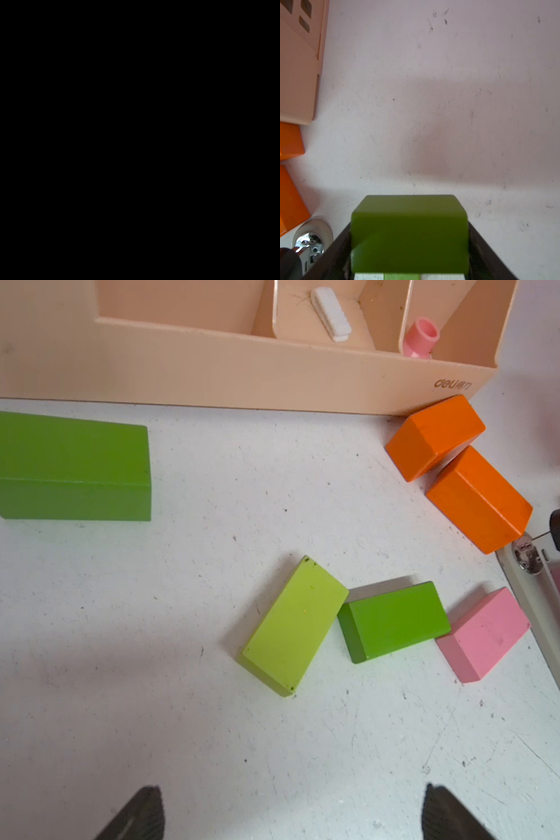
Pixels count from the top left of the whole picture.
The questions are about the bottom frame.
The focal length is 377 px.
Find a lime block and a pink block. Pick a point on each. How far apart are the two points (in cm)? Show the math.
Lime block: at (294, 625), depth ≈ 17.7 cm
Pink block: at (482, 634), depth ≈ 21.7 cm
Offset across the image ≈ 10.9 cm
Depth offset = 21.7 − 17.7 = 4.0 cm
Straight-line distance = √(offset across the image² + depth offset²) = √(10.9² + 4.0²) = 11.6 cm
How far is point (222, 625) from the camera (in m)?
0.180
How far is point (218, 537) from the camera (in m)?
0.193
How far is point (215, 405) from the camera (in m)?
0.208
